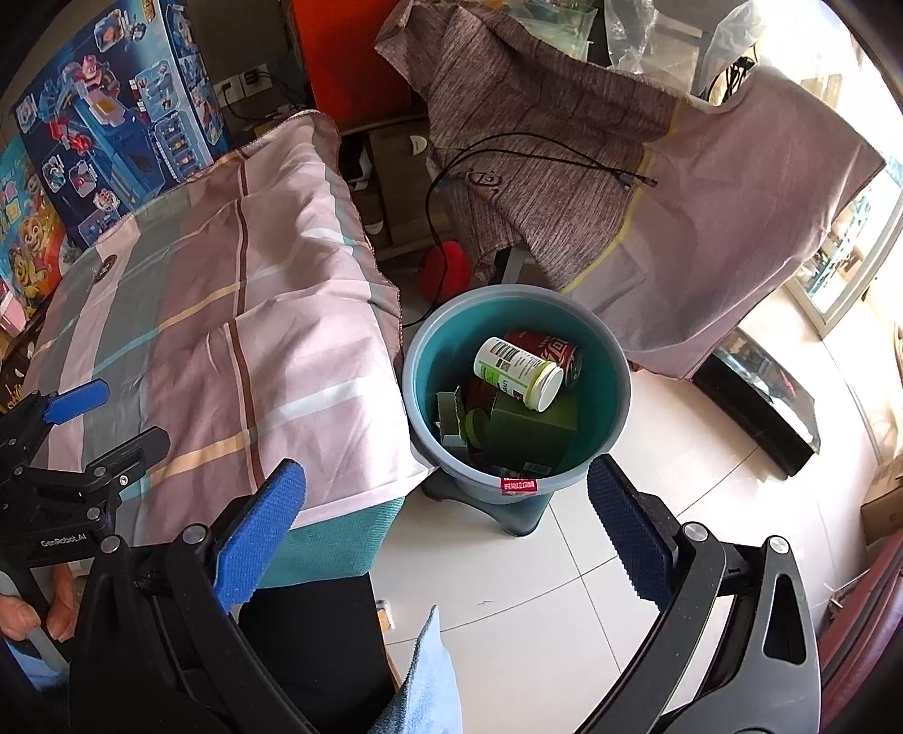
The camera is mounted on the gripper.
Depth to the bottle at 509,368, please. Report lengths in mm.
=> 356 millimetres
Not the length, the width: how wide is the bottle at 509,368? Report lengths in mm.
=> 49 millimetres
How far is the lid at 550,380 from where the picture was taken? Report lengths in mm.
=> 338 millimetres
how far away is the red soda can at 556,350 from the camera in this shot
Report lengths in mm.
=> 381 millimetres
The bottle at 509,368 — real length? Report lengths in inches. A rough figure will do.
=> 4 inches
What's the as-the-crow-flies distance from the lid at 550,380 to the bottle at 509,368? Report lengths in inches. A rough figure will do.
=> 2 inches
